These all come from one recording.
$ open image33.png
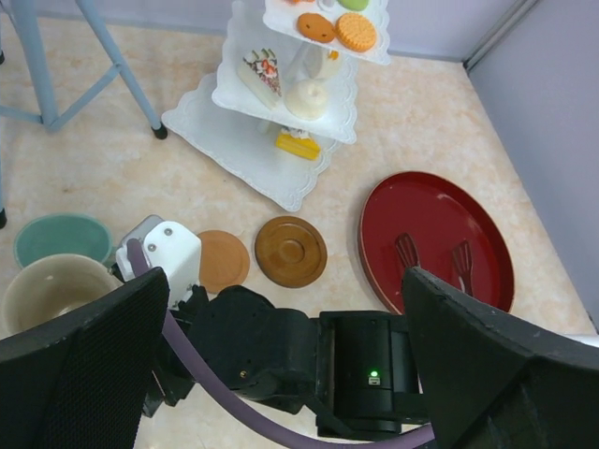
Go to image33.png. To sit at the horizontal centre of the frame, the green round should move right.
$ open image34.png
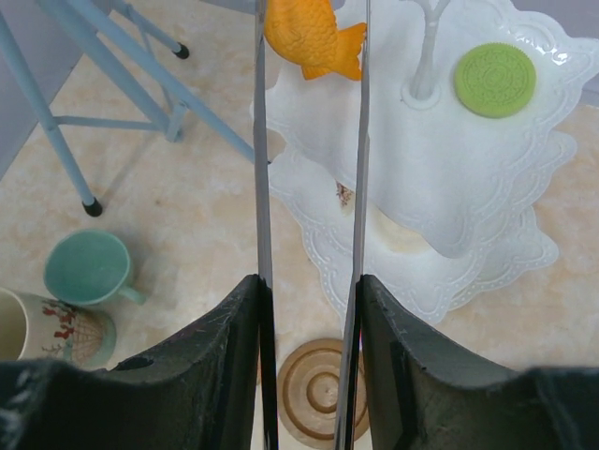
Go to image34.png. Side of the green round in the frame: right.
